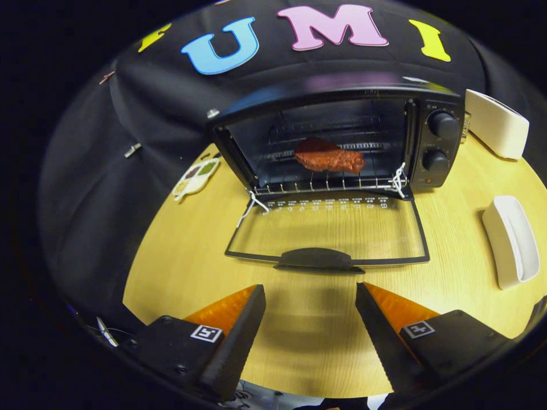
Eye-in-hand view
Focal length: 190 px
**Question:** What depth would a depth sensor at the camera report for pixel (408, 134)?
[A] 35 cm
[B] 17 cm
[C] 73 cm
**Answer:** [B]

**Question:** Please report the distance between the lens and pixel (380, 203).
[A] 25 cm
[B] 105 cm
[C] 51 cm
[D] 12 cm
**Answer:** [A]

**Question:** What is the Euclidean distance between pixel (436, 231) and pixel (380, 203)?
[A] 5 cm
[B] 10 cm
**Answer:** [B]

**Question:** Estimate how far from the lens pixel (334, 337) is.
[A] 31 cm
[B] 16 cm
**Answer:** [B]

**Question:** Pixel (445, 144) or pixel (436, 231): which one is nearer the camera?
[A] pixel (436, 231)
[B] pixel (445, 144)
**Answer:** [B]

